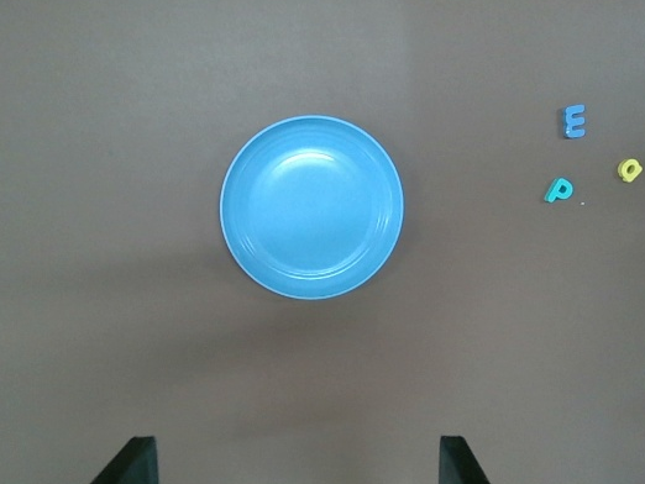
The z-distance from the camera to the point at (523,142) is 56.2cm.
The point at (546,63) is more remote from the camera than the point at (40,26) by 8.1cm.
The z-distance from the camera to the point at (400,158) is 54.4cm.
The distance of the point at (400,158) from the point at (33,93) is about 38.0cm.
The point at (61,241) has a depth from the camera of 50.5cm.
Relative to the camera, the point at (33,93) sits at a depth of 47.5cm.
